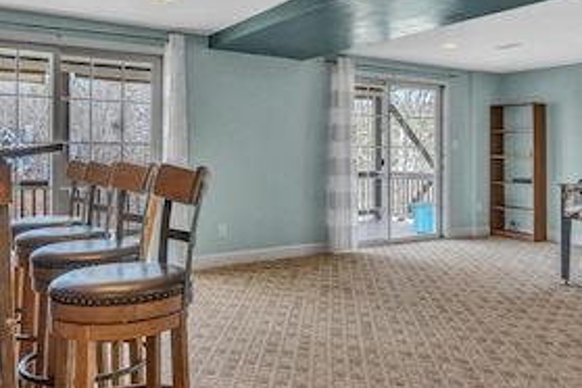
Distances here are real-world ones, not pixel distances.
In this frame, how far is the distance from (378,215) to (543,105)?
8.70 feet

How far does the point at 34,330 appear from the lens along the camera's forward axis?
2.62 metres

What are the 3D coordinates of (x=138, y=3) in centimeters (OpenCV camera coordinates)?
(-119, -152, 476)

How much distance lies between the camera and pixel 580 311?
4.12 metres

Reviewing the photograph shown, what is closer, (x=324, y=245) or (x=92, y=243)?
(x=92, y=243)

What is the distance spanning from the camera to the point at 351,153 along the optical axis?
21.8ft

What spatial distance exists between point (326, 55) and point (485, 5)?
2296mm

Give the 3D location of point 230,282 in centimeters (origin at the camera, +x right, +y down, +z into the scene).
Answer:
(-51, 78, 528)

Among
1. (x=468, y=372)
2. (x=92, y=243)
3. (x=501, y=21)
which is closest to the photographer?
(x=92, y=243)

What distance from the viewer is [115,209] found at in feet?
7.65

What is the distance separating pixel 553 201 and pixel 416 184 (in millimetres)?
1850

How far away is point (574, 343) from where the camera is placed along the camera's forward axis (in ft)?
11.3

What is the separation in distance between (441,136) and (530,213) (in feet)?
5.38

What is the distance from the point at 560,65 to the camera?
748 cm

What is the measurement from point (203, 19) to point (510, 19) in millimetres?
2709

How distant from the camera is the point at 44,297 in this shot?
2.10m

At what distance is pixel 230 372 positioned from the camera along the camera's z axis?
10.2 ft

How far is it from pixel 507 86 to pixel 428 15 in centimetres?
444

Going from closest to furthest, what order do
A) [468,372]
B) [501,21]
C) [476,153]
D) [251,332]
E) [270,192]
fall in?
1. [468,372]
2. [251,332]
3. [501,21]
4. [270,192]
5. [476,153]

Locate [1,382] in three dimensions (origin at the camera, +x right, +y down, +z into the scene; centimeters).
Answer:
(-55, 36, 118)

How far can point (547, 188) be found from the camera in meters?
7.69

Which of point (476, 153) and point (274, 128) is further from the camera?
point (476, 153)
